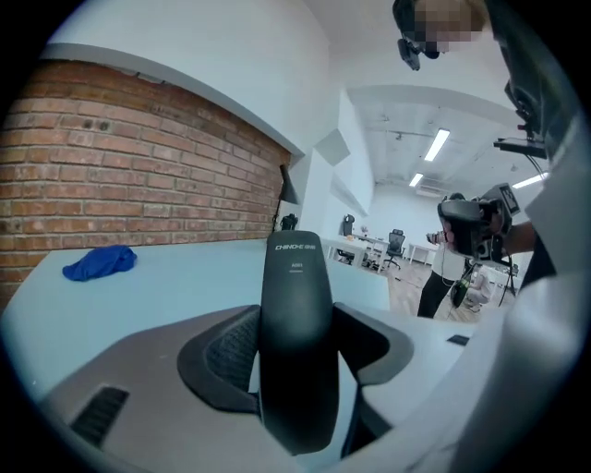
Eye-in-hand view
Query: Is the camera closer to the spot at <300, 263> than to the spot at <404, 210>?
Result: Yes.
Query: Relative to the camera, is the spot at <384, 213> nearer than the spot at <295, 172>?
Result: No.
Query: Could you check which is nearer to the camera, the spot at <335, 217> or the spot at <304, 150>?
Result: Of the two, the spot at <335, 217> and the spot at <304, 150>, the one nearest the camera is the spot at <304, 150>.
